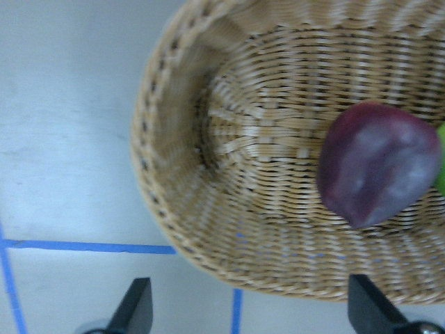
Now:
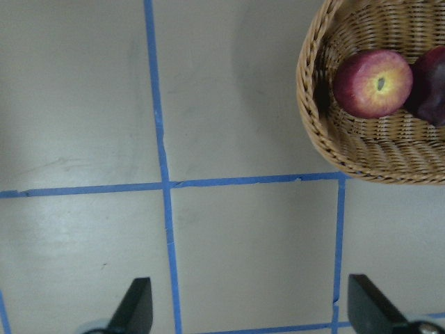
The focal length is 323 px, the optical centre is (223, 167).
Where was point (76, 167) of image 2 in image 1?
out of view
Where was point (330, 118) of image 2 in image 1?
[219, 185]
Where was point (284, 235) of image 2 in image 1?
[160, 313]
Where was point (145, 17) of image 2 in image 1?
out of view
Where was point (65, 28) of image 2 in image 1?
out of view
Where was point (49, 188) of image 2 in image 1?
out of view
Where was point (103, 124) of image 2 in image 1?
out of view
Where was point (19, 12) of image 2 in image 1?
out of view
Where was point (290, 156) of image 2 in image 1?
hidden
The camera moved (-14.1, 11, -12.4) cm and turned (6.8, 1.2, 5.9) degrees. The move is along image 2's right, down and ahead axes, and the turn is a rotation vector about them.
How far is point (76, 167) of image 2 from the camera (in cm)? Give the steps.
In image 1: out of view, so can't triangulate
Depth ≈ 41.1 cm
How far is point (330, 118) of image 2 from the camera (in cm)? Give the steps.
In image 1: (219, 185)
Lens distortion: small
Corrected for the turn = (219, 185) rotated by (-6.8, -1.2, -5.9) degrees = (216, 225)
Disparity in x = 216 - 330 = -114 px
Pixels from centre = 216 - 223 = -7 px
Depth = (focal length · move right - pixels from centre · move ahead) / disparity = (323 · (-14.1) - (-7) · (-12.4)) / (-114) = (-4554.3 - 86.8) / (-114) = -4641.1 / (-114) = 40.7 cm
